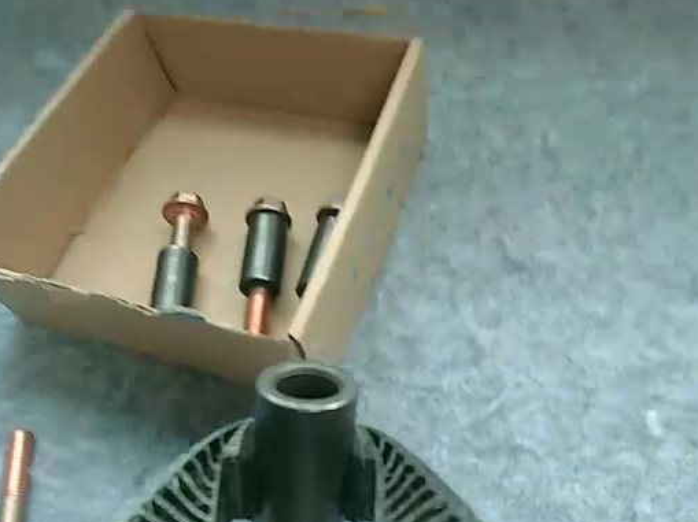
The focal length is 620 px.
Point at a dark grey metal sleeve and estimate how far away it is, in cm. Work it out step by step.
Position in the image: (176, 261)
Edges: (155, 276), (193, 282)
Apparent size = sqrt((193 - 155)^2 + (282 - 276)^2) = 38 px
Physical size: about 1.6 cm
Distance = focal length * physical size / apparent size = 620 * 1.6 / 38 = 26.1 cm
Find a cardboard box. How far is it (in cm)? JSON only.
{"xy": [233, 113], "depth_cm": 33.2}
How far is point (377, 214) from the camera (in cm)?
24.8
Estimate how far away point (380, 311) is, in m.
0.257
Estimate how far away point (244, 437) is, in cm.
11.5
